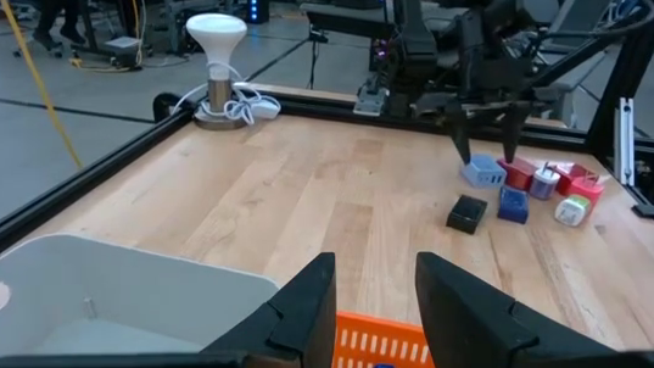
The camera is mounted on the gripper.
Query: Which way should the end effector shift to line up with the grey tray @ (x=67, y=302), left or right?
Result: Left, judging by the image.
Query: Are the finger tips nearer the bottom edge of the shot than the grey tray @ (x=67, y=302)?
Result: No.
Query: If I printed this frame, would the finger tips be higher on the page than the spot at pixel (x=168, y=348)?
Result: Yes.
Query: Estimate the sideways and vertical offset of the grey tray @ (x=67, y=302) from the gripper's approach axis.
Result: Move 224 mm left and 128 mm down.
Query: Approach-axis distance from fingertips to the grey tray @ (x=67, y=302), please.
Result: 163 mm more.
